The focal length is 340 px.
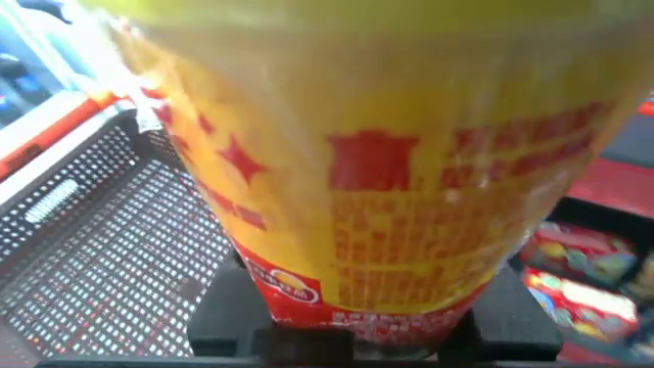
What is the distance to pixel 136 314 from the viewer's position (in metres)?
0.390

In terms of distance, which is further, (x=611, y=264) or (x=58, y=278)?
(x=611, y=264)

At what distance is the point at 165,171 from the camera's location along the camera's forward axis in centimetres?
53.0

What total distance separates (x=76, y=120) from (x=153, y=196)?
170mm

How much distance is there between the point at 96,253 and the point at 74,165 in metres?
0.135

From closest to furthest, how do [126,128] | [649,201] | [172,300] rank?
[649,201] → [172,300] → [126,128]

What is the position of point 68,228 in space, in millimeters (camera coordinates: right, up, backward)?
(-372, -58, -477)

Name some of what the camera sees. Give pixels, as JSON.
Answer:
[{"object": "basket mesh", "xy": [102, 256]}, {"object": "can", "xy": [388, 164]}]

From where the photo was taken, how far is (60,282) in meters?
0.427

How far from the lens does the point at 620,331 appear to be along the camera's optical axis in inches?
20.21

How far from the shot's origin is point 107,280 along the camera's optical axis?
422 mm

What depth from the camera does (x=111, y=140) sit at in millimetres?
512

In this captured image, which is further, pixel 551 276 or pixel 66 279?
pixel 551 276

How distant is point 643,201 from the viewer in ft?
0.956

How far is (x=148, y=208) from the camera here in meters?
0.488

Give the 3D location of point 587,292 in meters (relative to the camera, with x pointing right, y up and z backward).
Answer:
(0.429, -0.172, -0.545)

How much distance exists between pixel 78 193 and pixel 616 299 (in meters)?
0.850

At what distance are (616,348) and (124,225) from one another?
0.782m
